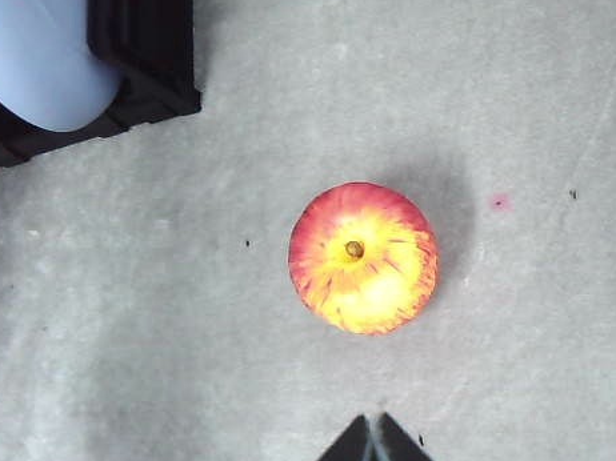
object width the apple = 0.072 metres
